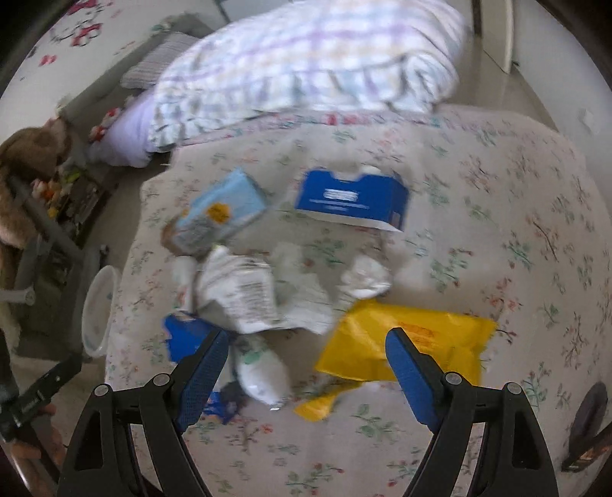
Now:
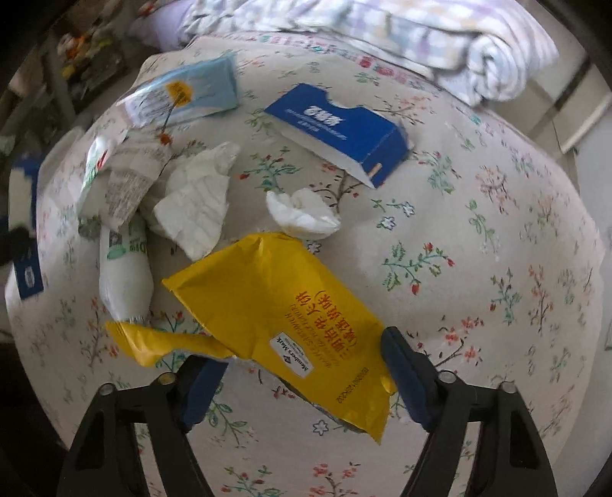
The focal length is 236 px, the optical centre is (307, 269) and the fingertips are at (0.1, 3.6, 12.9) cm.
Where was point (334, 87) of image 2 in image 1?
[325, 157]
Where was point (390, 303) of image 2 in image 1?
[447, 300]
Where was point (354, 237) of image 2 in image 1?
[406, 272]
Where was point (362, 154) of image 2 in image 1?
[385, 214]
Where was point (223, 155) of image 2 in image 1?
[295, 257]
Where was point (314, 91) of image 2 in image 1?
[321, 174]
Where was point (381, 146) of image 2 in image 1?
[393, 201]
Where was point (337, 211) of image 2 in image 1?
[386, 259]
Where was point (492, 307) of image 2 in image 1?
[511, 266]
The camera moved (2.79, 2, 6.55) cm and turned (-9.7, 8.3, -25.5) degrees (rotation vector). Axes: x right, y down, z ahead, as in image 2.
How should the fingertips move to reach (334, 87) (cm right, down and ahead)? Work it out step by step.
In image 1: (325, 157)
Lens distortion: too large to triangulate
Depth by eye ≈ 19.2 cm
Right of the camera ≈ 2.8 cm
Down from the camera ≈ -19.1 cm
Offset = (right, down, depth) - fingertips = (2.8, -19.1, 19.2) - (0.1, 3.6, 12.9) = (2.7, -22.7, 6.3) cm
Between the fingers? no
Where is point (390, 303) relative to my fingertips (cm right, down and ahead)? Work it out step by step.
In image 1: (447, 300)
Lens distortion: too large to triangulate
Depth by eye ≈ 13.6 cm
Right of the camera ≈ 5.0 cm
Down from the camera ≈ 2.1 cm
Offset = (right, down, depth) - fingertips = (5.0, 2.1, 13.6) - (0.1, 3.6, 12.9) = (4.9, -1.5, 0.7) cm
Between the fingers? maybe
